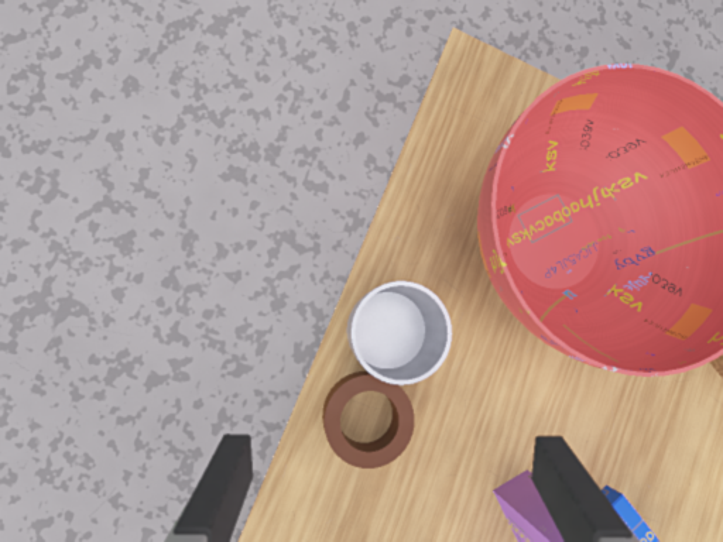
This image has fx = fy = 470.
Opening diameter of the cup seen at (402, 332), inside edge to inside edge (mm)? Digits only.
47

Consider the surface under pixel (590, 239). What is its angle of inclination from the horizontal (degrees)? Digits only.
1

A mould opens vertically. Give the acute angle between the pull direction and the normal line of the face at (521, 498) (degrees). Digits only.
90

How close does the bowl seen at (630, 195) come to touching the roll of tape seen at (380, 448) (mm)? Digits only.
71

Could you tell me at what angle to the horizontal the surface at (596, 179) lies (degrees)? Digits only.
45

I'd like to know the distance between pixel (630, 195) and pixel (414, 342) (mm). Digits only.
159

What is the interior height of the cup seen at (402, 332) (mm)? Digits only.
37

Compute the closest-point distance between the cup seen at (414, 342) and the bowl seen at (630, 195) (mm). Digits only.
26

